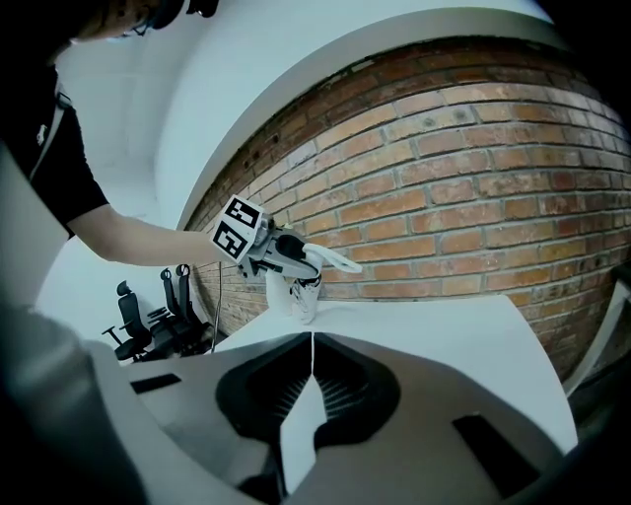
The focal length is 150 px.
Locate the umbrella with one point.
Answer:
[303, 291]

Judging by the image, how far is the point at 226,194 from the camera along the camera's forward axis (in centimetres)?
67.5

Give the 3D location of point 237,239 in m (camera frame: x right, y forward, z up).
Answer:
(-0.118, 0.204, 0.023)

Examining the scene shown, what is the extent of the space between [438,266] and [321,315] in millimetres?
358

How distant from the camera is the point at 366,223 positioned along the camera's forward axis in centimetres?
38.3

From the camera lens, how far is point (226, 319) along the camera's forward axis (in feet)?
4.108

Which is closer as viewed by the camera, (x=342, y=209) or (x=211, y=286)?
(x=342, y=209)

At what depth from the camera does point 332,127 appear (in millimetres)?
339

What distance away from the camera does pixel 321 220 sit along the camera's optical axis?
44.7 cm

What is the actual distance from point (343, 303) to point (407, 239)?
28.2cm

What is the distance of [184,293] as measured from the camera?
1.175m

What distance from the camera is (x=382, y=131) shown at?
0.285 metres

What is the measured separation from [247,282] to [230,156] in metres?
0.636

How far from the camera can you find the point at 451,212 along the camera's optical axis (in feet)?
0.867

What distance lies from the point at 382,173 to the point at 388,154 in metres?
0.049

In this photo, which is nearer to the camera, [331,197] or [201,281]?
[331,197]

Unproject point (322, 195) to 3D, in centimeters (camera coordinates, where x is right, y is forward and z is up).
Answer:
(1.7, 42.1, 17.4)

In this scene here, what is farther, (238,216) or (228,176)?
(228,176)
